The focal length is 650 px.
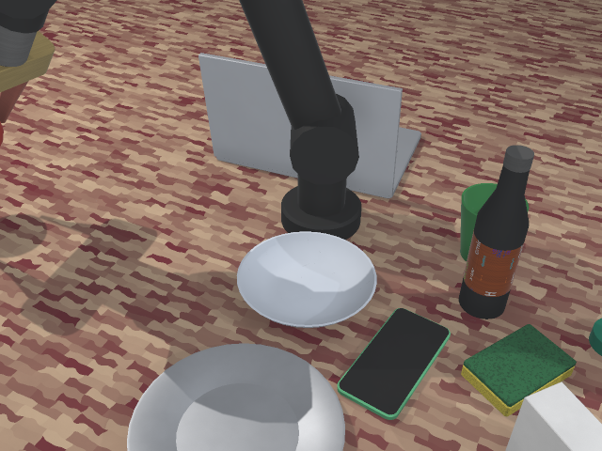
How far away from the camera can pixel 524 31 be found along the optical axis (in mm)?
1591

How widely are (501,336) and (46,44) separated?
0.699 m

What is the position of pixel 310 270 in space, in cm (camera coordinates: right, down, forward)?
(1.4, 6.1, 89.4)

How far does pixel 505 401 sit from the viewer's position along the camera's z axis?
70.3cm

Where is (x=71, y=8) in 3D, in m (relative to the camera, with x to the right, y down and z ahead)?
(-0.590, -0.558, 1.678)

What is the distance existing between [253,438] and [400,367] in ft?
0.621

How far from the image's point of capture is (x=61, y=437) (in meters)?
0.689

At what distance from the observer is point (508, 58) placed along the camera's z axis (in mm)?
1463

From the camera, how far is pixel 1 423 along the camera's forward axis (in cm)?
70.2

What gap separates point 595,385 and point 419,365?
0.663 ft

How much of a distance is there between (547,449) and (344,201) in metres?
0.457

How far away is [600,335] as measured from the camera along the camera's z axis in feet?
2.573

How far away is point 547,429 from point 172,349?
0.427 meters

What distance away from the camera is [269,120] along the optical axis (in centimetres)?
101.4

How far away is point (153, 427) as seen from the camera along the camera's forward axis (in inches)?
27.00

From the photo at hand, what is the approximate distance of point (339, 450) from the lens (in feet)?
2.169

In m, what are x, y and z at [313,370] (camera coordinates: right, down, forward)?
(0.014, 0.166, 0.741)

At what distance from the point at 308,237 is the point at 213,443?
32.9cm
